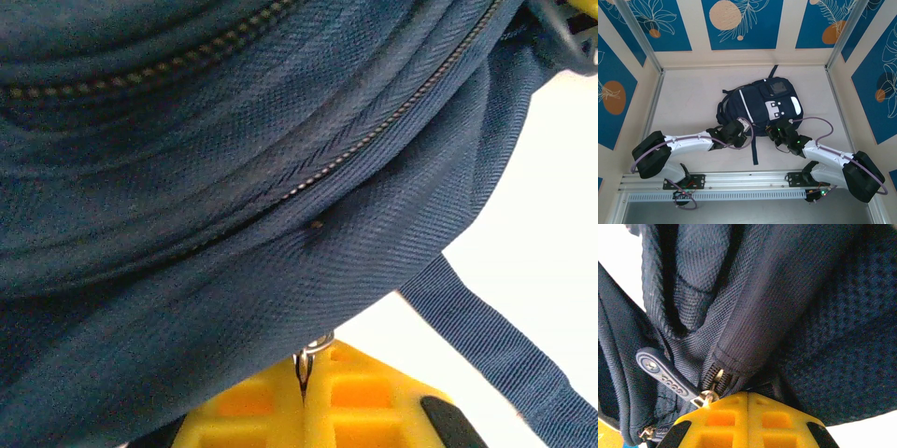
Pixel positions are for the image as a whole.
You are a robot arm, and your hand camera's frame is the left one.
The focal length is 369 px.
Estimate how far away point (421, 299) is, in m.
0.146
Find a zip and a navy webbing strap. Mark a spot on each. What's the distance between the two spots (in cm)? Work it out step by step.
Zip: pixel (373, 137), depth: about 7.3 cm
Navy webbing strap: pixel (495, 350), depth: about 14.2 cm
Offset in the image plane: about 9.1 cm
Depth offset = 14.2 - 7.3 = 6.9 cm
Total distance = sqrt(offset in the image plane^2 + depth offset^2) = sqrt(9.1^2 + 6.9^2) = 11.4 cm
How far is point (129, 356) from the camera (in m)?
0.063
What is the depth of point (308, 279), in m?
0.068
